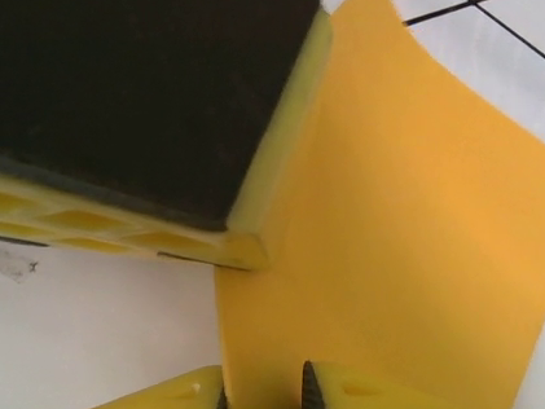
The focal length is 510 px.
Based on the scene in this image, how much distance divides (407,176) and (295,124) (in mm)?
115

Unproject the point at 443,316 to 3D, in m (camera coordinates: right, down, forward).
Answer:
(0.049, 0.032, 0.147)

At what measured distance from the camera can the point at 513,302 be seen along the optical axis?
0.526 ft

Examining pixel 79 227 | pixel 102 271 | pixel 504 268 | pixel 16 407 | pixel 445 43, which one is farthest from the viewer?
pixel 445 43

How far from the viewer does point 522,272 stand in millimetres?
168

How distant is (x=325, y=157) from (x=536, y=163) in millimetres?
97

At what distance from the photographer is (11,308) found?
0.126m

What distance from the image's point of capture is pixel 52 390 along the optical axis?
117 millimetres

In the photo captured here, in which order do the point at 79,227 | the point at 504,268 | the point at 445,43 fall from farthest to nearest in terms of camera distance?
the point at 445,43 > the point at 504,268 > the point at 79,227

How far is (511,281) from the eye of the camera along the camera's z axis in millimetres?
164

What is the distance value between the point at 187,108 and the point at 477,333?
0.129 m

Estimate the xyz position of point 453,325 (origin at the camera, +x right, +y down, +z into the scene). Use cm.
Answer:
(5.2, 3.5, 14.7)

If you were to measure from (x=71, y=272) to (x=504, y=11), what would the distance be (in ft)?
0.898

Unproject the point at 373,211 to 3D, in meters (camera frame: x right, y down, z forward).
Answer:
(0.031, 0.002, 0.156)

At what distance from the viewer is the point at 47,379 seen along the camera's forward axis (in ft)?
0.389

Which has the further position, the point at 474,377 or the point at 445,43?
the point at 445,43

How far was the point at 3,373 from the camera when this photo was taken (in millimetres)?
117

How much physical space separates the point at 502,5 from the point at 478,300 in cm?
21.3

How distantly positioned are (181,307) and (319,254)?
4.0cm

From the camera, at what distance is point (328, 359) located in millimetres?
121

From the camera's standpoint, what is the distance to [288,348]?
0.114m

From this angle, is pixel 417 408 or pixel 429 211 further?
pixel 429 211

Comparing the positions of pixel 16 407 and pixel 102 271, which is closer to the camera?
pixel 16 407
